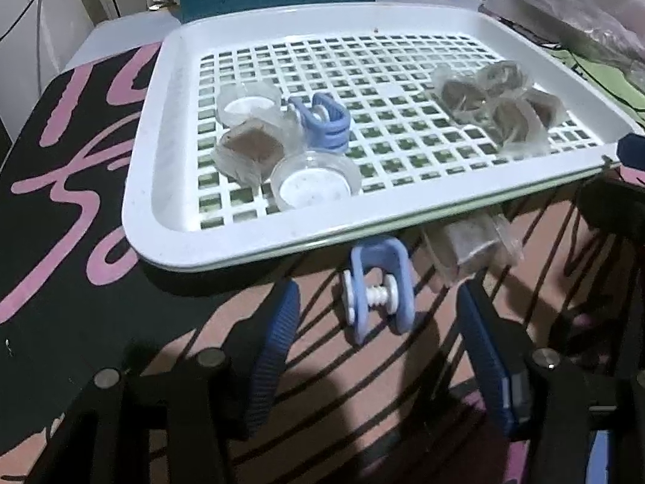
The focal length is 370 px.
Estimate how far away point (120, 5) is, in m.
0.511
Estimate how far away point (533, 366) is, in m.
0.074
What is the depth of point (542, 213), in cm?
20.0
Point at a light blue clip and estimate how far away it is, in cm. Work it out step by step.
Location: (387, 255)
Edge pixels: (343, 294), (412, 284)
Span in pixels = √((412 − 343)² + (294 − 284)²) = 70 px
Physical span ≈ 2.6 cm
Distance from the camera = focal length × physical span / span in pixels = 370 × 2.6 / 70 = 13.7 cm
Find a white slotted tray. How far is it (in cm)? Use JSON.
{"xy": [424, 167], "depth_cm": 19.8}
